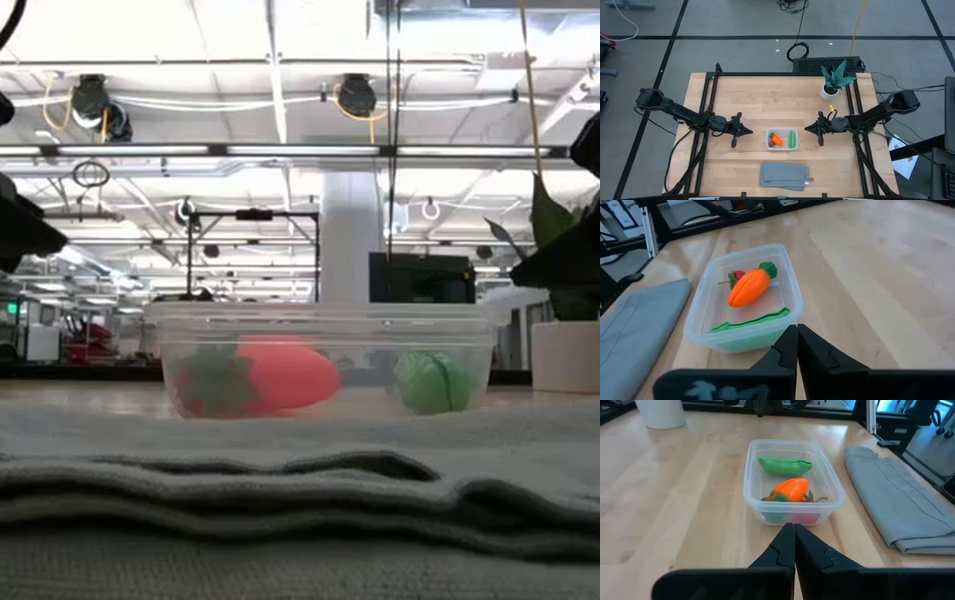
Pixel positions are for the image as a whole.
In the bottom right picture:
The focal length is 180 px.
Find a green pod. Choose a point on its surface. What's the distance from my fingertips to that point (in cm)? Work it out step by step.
Where the fingertips would meet: at (795, 533), depth ≈ 11.0 cm
Green pod: at (786, 465), depth ≈ 30.7 cm
Ahead = object depth - fingertip depth = 30.7 - 11.0 = 19.7 cm
Right of the fingertips ≈ 0.2 cm
Down from the fingertips ≈ -8.0 cm
Total distance = sqrt(ahead^2 + right^2 + down^2) = sqrt(19.7^2 + 0.2^2 + (-8.0)^2) = 21.3 cm
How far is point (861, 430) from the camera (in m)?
0.544
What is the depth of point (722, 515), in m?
0.242
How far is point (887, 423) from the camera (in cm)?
62.7
